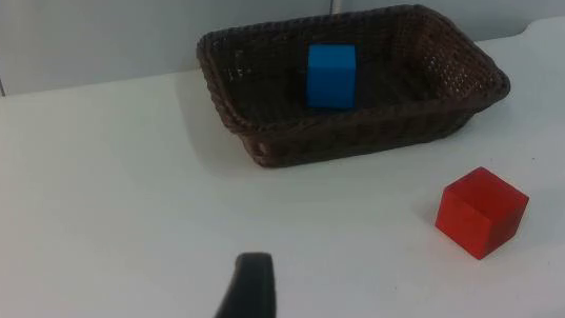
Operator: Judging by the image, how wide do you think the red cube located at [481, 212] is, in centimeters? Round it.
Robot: around 7 centimeters
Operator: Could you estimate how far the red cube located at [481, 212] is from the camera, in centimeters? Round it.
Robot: around 53 centimeters
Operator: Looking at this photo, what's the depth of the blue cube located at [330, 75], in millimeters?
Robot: around 666 millimeters
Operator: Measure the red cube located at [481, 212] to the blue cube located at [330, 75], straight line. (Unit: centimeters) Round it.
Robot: around 21 centimeters
